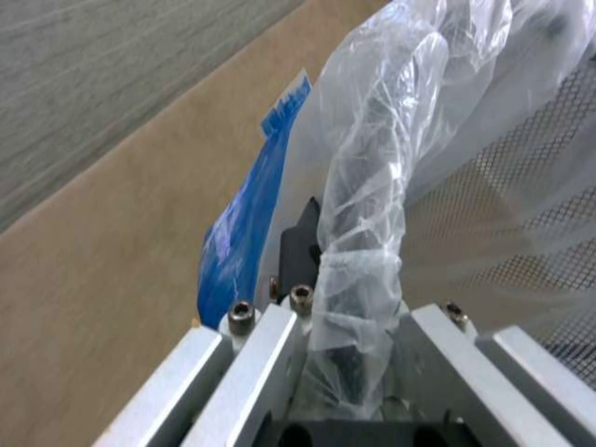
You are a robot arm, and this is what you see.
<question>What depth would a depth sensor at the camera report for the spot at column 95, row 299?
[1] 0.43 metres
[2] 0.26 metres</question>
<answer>1</answer>
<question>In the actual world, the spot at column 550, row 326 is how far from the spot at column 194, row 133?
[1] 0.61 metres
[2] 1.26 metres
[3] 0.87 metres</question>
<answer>1</answer>
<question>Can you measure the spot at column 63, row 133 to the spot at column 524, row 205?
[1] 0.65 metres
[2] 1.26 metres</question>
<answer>1</answer>
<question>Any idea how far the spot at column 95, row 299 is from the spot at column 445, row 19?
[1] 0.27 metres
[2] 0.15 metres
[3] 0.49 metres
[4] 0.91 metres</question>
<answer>3</answer>
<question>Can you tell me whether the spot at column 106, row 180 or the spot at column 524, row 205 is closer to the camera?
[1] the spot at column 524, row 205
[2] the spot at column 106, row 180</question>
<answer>1</answer>
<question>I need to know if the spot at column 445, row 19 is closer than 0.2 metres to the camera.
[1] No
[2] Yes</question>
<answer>2</answer>
